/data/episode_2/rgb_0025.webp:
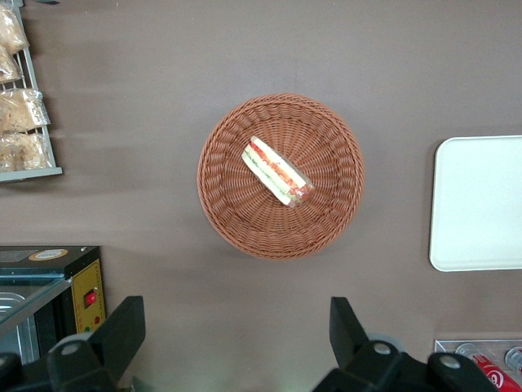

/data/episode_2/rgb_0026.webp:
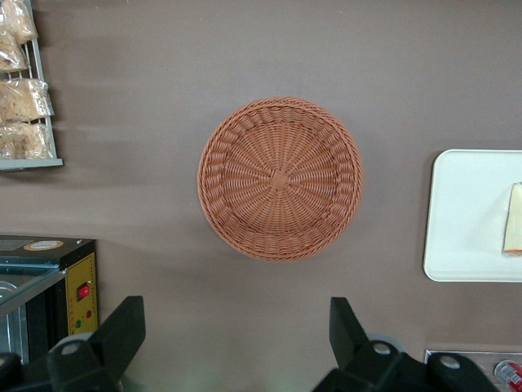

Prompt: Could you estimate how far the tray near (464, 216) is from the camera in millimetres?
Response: 624 millimeters

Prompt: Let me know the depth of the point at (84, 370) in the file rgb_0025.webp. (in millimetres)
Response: 93 millimeters

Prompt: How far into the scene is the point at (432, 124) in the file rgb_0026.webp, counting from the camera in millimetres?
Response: 599 millimeters

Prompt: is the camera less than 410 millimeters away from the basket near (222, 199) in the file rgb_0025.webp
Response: nope

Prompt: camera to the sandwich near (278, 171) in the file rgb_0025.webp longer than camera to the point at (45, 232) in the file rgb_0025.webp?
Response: nope

